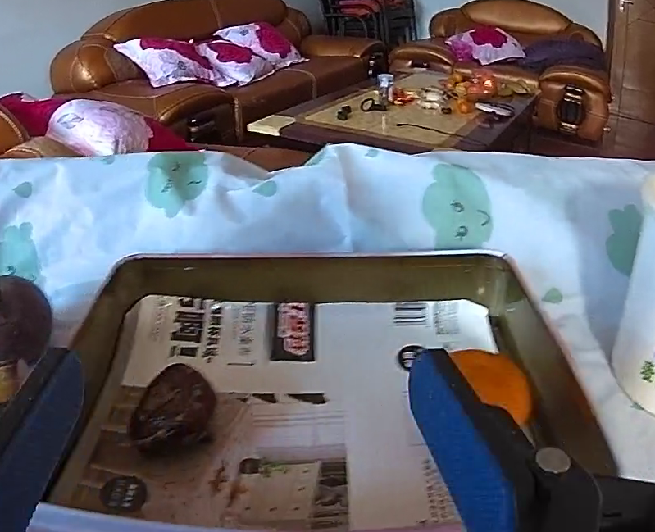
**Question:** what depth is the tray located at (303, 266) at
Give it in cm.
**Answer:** 25.1 cm

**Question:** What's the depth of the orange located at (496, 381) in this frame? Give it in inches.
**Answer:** 7.3 in

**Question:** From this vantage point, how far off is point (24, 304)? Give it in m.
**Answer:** 0.217 m

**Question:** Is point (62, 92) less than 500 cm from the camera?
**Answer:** yes

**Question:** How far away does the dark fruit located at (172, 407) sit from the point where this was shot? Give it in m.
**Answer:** 0.181 m

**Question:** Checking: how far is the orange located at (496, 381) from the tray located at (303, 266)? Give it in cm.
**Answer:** 11.2 cm

